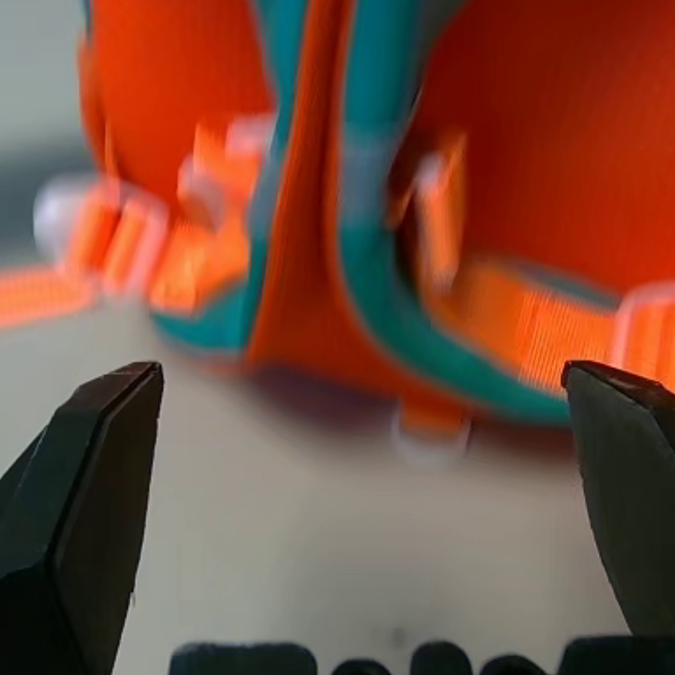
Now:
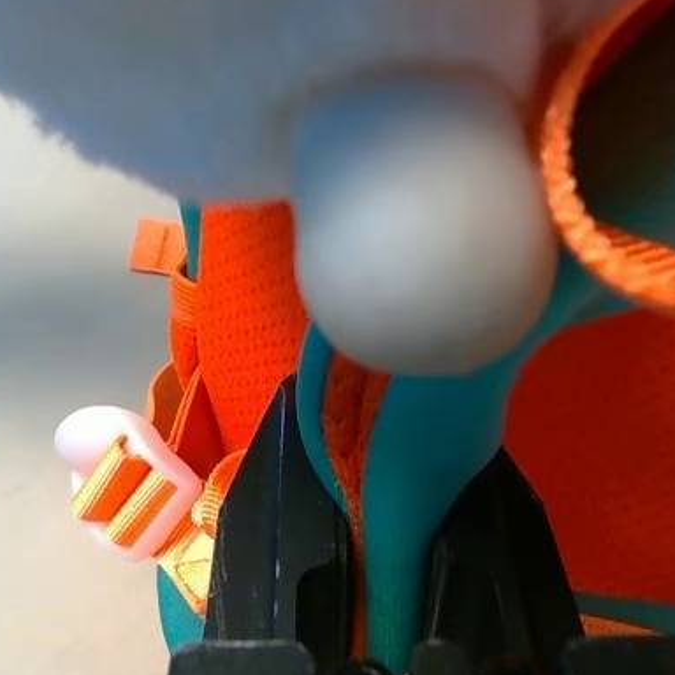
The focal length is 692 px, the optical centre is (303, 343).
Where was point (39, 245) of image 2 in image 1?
out of view
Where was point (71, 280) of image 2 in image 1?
out of view
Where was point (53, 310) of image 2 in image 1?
out of view
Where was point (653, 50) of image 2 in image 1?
out of view
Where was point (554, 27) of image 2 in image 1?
out of view
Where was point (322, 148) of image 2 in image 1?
out of view
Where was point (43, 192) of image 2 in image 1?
out of view
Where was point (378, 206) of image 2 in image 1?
out of view
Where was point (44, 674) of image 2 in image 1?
out of view
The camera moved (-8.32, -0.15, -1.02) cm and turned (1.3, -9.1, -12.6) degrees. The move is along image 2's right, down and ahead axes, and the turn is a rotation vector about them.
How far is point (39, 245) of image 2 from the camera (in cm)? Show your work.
In image 1: out of view, so can't triangulate
Depth ≈ 35.1 cm
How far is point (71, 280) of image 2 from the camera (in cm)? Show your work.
In image 1: out of view, so can't triangulate
Depth ≈ 32.8 cm
